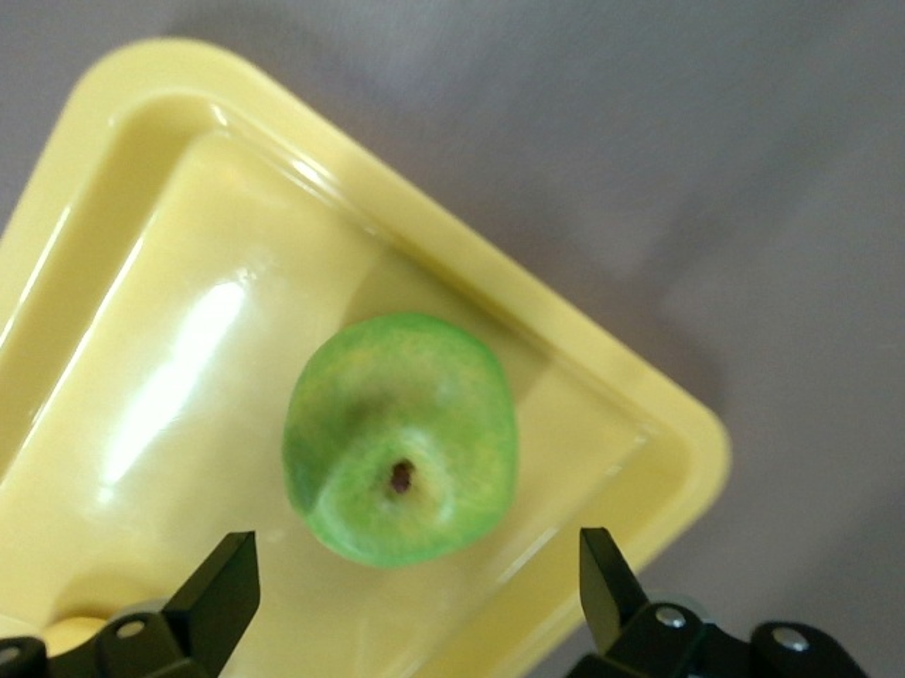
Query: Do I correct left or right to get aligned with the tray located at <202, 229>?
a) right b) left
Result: b)
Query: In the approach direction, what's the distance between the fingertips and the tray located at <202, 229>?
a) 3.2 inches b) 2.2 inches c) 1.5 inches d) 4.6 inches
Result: c)
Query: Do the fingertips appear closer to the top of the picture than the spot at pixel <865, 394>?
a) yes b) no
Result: b)
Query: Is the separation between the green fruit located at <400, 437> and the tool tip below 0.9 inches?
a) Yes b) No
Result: b)
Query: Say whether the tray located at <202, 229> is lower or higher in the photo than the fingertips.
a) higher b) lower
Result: a)
